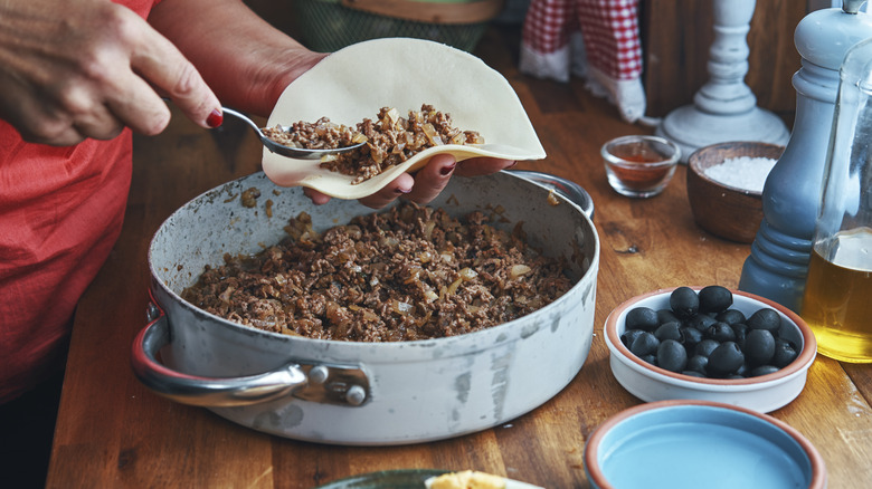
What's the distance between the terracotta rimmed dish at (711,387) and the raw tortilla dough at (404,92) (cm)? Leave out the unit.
31.6
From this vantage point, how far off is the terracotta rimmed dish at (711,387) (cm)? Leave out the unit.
74.9
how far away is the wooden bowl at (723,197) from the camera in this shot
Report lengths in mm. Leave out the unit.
961
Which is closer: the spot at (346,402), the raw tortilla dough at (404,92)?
spot at (346,402)
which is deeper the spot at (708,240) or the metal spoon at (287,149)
spot at (708,240)
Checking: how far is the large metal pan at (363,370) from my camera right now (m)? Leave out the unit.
0.715
